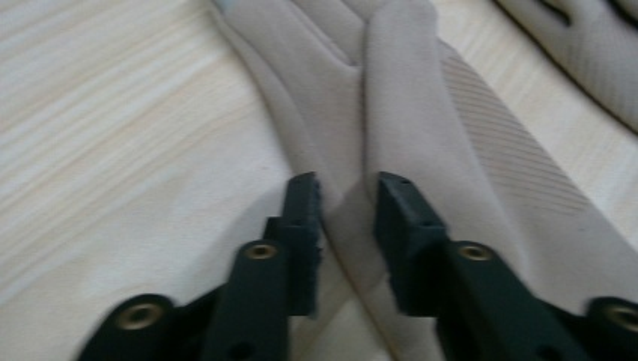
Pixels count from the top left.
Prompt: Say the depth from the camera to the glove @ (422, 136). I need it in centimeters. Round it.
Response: Its depth is about 11 cm.

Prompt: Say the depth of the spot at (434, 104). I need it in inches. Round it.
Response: It's roughly 5 in from the lens.

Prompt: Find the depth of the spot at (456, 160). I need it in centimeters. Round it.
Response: Looks like 11 cm.

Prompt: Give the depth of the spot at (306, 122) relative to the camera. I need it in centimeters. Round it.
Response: I'd estimate 11 cm.

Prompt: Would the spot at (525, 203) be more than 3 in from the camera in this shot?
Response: Yes.

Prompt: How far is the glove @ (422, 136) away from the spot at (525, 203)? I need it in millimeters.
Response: ~40 mm

